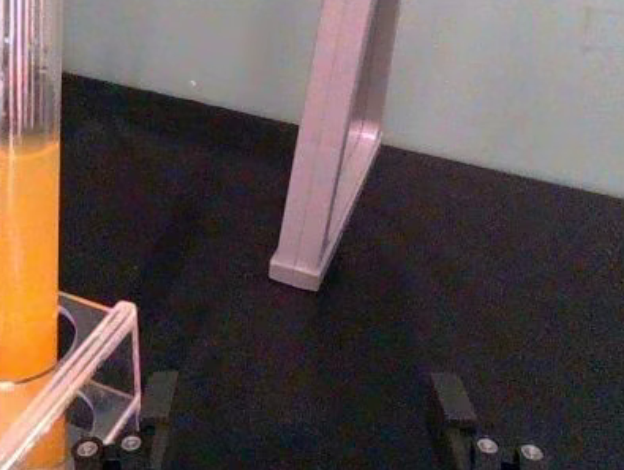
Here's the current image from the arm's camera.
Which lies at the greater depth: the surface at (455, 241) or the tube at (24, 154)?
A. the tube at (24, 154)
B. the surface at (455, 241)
B.
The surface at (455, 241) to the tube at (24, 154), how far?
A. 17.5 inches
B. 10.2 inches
B.
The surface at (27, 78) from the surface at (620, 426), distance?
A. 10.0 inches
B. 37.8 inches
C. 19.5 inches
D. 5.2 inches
A.
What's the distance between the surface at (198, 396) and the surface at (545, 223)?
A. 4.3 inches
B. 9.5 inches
B.
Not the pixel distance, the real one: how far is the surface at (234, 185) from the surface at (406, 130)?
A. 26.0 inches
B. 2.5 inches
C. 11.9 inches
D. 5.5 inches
D.
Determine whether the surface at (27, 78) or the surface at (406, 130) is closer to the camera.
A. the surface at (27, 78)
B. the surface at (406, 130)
A.
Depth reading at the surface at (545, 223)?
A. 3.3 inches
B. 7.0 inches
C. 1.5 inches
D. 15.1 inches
D.
